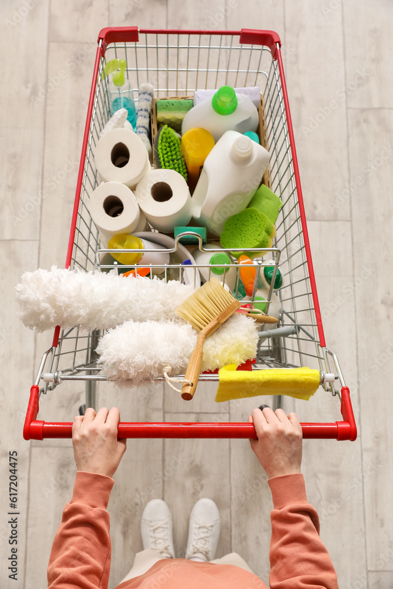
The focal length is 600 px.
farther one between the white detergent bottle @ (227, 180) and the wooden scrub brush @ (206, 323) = The white detergent bottle
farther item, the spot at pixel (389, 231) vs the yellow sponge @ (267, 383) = The spot at pixel (389, 231)
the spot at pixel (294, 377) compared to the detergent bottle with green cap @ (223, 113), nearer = The spot at pixel (294, 377)
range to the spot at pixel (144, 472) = 153 centimetres
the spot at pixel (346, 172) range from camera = 173 centimetres
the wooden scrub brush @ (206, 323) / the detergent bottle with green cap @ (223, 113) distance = 48 centimetres
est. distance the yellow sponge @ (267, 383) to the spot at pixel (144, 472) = 73 centimetres
